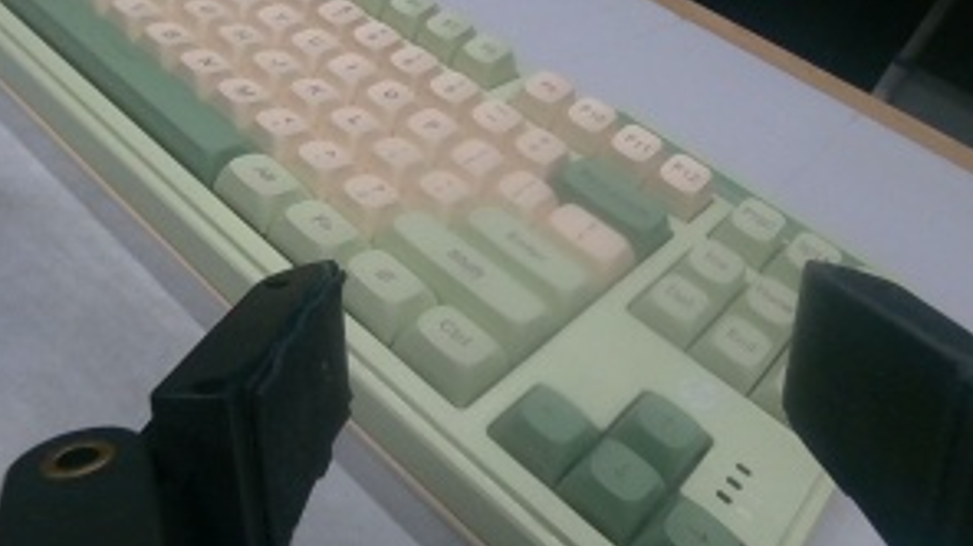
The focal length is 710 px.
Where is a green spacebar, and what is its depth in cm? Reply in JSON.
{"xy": [202, 136], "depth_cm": 19.3}
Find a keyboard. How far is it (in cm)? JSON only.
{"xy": [310, 120], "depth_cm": 21.5}
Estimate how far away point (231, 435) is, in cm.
6.6
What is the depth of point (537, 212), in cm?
20.4
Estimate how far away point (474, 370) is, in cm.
15.9
